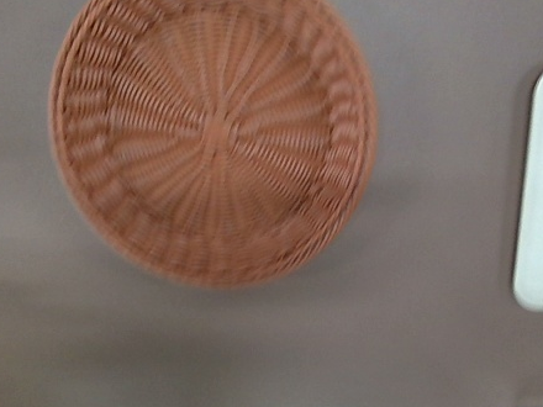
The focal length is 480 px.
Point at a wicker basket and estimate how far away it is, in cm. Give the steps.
Location: (212, 105)
Endpoints: (51, 125), (375, 125)
Size in pixels = 375 − 51 = 324 px
True size ≈ 28.8 cm
Distance = focal length × true size ÷ size in pixels = 480 × 28.8 ÷ 324 = 42.7 cm
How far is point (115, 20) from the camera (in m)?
0.408
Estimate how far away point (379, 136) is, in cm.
48.4
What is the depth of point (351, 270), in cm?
53.6
